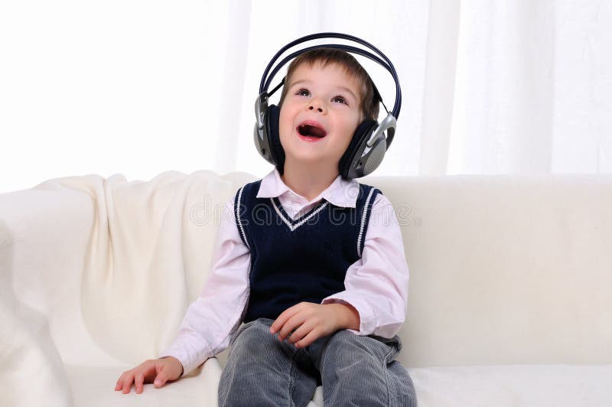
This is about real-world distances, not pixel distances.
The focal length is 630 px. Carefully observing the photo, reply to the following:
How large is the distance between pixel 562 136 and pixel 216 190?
4.27ft

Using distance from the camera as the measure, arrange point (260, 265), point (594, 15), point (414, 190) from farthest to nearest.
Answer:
point (594, 15), point (414, 190), point (260, 265)

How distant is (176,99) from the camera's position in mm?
2275

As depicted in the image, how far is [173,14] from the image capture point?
7.38 feet

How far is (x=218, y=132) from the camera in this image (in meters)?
2.26

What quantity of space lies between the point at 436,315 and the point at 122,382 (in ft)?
2.30

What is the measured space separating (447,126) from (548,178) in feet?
2.33

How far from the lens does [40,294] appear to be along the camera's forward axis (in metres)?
1.26

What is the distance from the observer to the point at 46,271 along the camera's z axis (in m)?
1.29

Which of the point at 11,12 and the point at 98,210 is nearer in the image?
the point at 98,210

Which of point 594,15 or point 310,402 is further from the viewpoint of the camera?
point 594,15

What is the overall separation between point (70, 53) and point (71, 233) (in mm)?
1126

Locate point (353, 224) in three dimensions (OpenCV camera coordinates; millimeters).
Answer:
(96, 42, 1267)

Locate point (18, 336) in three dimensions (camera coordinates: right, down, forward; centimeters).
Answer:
(-48, 22, 105)

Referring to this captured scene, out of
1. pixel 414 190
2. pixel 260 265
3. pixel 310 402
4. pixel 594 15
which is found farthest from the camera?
pixel 594 15

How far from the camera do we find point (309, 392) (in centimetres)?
108

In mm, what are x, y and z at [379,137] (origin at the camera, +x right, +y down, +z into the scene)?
(143, -129, 1227)

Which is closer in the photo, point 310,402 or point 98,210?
point 310,402

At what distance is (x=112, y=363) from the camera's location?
1319mm

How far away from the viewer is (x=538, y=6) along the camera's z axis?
2160mm

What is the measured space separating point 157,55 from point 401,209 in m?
1.22

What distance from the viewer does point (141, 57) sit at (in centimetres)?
226

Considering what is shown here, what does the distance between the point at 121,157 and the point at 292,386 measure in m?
1.49
